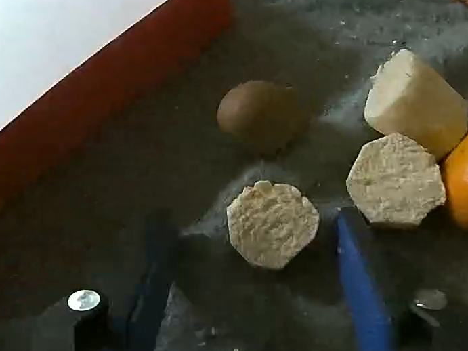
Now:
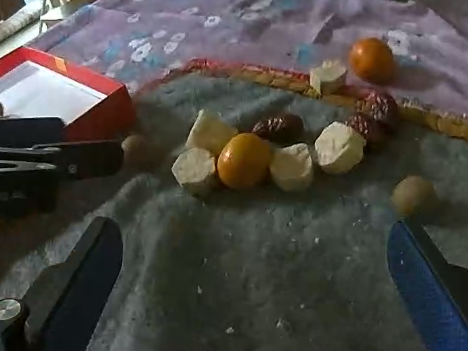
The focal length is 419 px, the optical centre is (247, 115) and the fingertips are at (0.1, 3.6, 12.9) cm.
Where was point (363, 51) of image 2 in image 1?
out of view
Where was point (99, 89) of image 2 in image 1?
out of view
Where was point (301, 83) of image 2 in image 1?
out of view
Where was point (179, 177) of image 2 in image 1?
[366, 202]
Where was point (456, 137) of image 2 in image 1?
out of view
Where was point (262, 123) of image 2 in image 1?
out of view
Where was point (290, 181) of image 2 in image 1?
out of view
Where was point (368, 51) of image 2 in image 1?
out of view
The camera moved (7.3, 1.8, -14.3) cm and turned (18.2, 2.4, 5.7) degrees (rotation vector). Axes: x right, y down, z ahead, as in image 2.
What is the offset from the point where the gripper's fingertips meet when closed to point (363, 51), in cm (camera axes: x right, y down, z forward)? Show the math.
In image 1: out of view, so can't triangulate
Depth by eye ≈ 29.9 cm
Right of the camera ≈ 8.6 cm
Down from the camera ≈ -4.8 cm
From the fingertips = (right, down, depth) − fingertips = (8.6, -4.8, 29.9) − (0.1, 3.6, 12.9) = (8.5, -8.4, 17.0) cm
Would closing now pinch that exact spot? no
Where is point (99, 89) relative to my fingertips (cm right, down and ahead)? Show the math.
In image 1: out of view, so can't triangulate
Depth by eye ≈ 34.9 cm
Right of the camera ≈ -12.9 cm
Down from the camera ≈ -2.3 cm
From the fingertips = (right, down, depth) − fingertips = (-12.9, -2.3, 34.9) − (0.1, 3.6, 12.9) = (-13.0, -5.9, 22.0) cm
Would closing now pinch that exact spot? no
